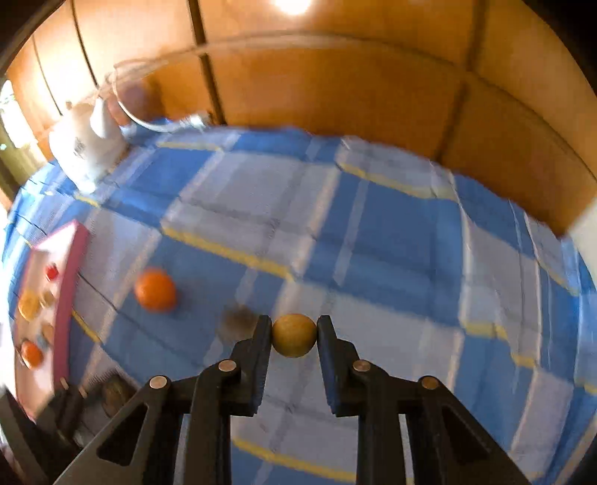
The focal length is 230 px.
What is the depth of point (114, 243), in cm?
23.2
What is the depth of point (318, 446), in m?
0.135
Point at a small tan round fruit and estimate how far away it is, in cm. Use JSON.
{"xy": [293, 332], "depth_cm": 10.4}
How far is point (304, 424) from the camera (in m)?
0.145
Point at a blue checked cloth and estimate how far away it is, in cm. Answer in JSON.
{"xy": [440, 278], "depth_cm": 19.4}
